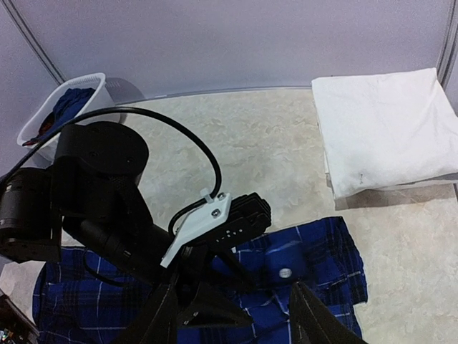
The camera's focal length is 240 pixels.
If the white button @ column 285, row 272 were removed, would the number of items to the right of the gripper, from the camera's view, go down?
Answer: yes
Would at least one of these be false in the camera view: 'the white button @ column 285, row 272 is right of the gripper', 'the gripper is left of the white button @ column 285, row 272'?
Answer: no
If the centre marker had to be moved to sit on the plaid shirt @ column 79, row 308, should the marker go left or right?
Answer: left
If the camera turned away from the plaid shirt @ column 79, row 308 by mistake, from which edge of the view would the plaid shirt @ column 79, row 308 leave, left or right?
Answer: left
